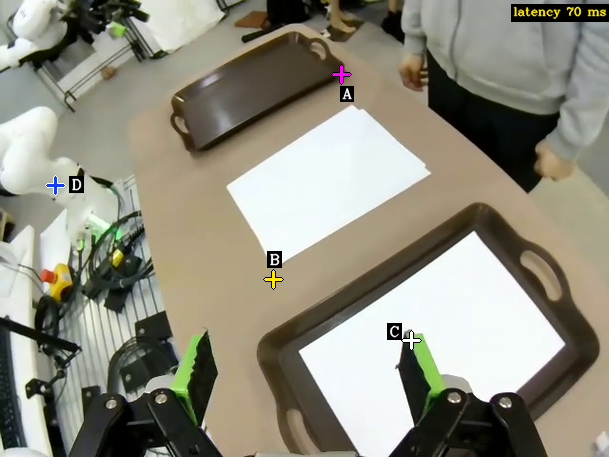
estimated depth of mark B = 515 mm
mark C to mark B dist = 406 mm
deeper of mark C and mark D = mark D
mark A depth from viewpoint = 714 mm
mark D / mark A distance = 746 mm
